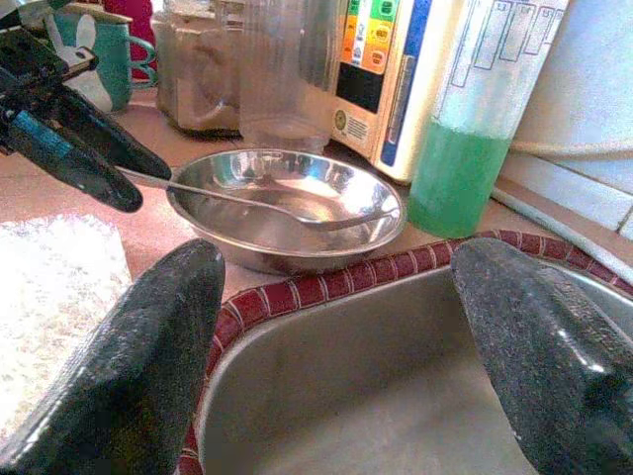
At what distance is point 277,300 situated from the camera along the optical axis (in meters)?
0.24

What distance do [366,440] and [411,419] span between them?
0.05 metres

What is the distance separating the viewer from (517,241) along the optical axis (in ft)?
1.11

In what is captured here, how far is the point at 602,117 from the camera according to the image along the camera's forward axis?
1.210 ft

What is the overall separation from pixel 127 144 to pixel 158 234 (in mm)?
60

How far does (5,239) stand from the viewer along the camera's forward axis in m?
0.21

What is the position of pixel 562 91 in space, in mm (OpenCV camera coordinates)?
(245, -140, 396)

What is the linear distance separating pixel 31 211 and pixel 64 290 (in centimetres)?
11.6

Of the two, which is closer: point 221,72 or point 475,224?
point 475,224

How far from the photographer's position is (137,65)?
457 millimetres

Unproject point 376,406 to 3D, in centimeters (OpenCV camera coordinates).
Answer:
(5.1, 14.9, 34.0)

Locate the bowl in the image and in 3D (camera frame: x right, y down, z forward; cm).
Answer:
[297,233], at (-1.4, 0.1, 29.6)

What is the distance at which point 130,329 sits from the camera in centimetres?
6.2

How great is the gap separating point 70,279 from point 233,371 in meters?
0.09

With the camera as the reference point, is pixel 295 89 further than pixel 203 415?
Yes

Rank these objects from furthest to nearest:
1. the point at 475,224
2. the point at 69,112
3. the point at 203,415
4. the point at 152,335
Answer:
the point at 475,224 > the point at 69,112 > the point at 203,415 > the point at 152,335

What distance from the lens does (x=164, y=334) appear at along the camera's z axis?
64 millimetres

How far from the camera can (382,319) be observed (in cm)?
29.3

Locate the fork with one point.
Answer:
(259, 204)
